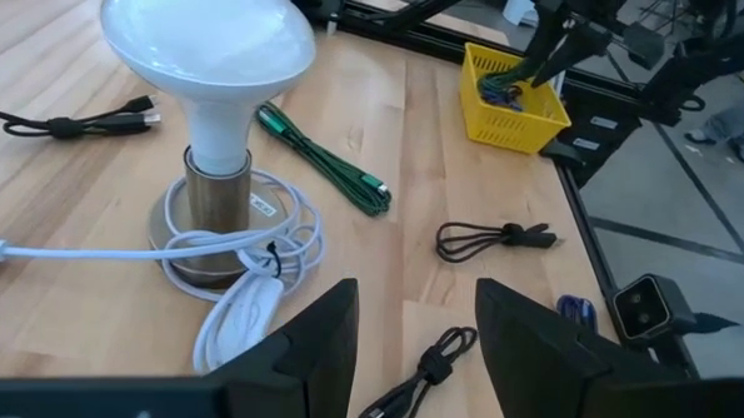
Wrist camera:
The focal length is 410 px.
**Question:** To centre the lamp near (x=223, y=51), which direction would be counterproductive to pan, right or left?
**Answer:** right

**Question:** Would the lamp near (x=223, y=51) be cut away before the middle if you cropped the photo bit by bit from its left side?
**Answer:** yes

